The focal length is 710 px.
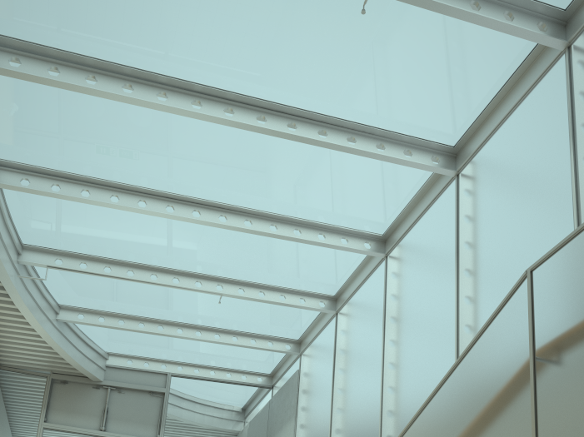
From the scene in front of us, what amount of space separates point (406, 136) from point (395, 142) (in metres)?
0.13

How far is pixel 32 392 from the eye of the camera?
38.7ft

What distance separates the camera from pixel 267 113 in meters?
7.26

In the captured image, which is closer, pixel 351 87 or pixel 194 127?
pixel 351 87

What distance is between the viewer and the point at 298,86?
703 cm

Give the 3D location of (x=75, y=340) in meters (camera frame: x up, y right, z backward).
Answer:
(-1.90, -3.49, -11.48)

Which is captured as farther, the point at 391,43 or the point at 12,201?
the point at 12,201

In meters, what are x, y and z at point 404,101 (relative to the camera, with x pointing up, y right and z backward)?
(1.00, 1.03, -7.17)

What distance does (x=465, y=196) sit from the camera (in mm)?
7332

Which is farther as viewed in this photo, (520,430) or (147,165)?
(147,165)

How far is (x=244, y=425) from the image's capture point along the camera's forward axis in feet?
41.2

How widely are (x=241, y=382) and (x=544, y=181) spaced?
8.25 meters

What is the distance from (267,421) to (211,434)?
110 centimetres

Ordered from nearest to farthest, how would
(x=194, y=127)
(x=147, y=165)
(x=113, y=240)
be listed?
(x=194, y=127) < (x=147, y=165) < (x=113, y=240)

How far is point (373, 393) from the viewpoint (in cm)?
823

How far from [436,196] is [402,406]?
88.8 inches

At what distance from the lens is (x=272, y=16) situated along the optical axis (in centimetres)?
641

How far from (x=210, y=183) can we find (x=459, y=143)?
2.65m

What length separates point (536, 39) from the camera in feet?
20.5

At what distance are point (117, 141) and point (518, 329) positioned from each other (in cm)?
571

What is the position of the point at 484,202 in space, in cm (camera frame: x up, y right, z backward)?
(13, 177, -690)

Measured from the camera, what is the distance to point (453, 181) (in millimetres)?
7709

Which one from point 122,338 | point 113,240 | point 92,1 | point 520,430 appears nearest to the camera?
point 520,430
